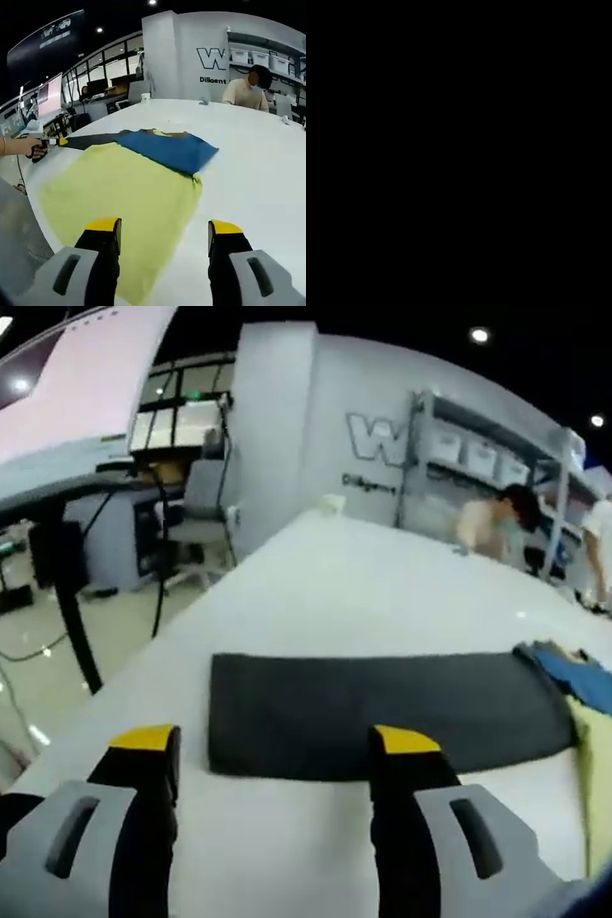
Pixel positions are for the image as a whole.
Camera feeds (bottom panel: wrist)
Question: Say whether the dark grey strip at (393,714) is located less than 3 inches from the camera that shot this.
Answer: no

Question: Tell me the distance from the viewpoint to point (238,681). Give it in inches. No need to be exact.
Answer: In camera coordinates, point (238,681) has a depth of 7 inches.

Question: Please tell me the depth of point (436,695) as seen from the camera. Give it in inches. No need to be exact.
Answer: From the lens, point (436,695) is about 7 inches away.

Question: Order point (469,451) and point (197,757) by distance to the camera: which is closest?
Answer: Looking at point (469,451) and point (197,757), the camera sits closer to point (197,757).

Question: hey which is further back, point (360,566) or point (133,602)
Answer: As for point (360,566) and point (133,602), the farther away is point (133,602).

